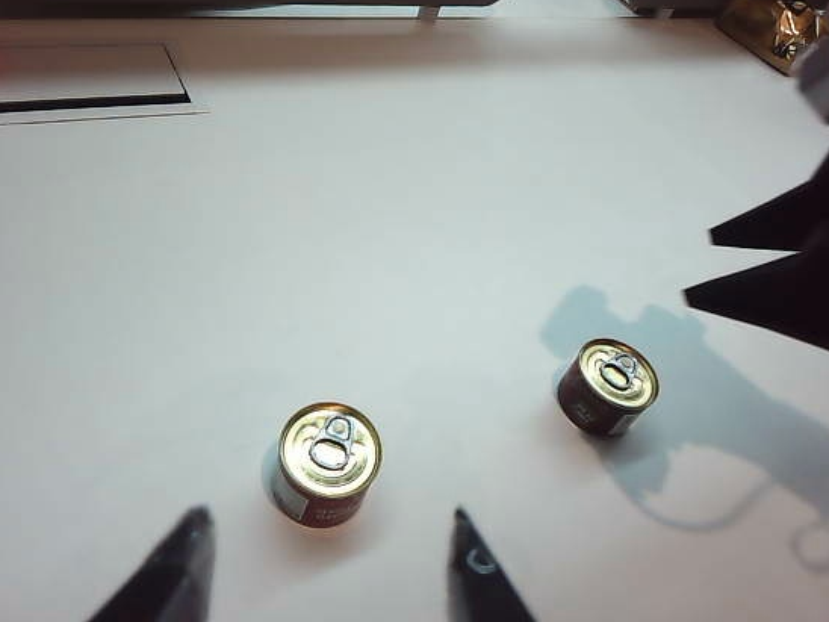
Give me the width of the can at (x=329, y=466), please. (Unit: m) I'd put it at 0.051 meters.
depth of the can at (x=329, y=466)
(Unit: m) Somewhere near 0.348 meters.
